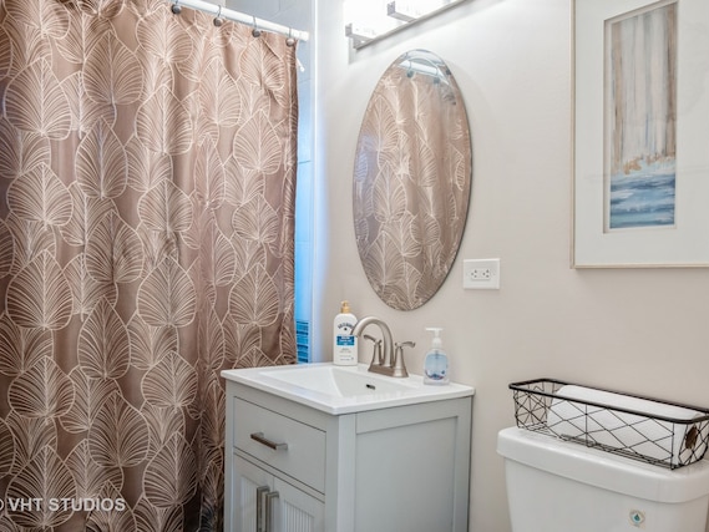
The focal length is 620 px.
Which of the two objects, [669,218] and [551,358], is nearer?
[669,218]

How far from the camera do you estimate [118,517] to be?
195cm

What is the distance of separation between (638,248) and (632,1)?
53 cm

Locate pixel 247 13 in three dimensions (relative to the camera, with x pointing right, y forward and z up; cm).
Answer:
(-50, 288, 117)

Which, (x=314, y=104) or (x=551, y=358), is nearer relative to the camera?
(x=551, y=358)

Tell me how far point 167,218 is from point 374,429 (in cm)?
100

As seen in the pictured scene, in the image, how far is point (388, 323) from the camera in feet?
6.60

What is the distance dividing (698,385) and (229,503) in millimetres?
1323

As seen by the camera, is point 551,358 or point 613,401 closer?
point 613,401

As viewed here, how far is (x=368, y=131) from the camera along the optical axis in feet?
6.84

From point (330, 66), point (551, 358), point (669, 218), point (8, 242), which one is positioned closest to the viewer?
point (669, 218)

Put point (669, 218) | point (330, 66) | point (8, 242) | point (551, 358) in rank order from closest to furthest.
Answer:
point (669, 218), point (551, 358), point (8, 242), point (330, 66)

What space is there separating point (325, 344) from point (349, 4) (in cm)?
119

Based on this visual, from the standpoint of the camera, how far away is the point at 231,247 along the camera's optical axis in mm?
2159

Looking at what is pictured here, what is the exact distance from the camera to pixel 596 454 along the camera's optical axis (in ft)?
4.03

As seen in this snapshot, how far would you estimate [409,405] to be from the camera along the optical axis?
1.56 m

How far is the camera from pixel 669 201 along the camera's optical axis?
4.23 ft

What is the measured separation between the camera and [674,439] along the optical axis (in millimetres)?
1158

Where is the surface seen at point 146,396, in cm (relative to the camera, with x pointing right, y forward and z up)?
(-66, 198, -42)

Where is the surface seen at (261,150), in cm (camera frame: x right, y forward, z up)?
(-33, 221, 41)

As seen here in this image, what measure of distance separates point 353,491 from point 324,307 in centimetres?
94

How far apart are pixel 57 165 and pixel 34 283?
359 mm

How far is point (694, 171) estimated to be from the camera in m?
1.25
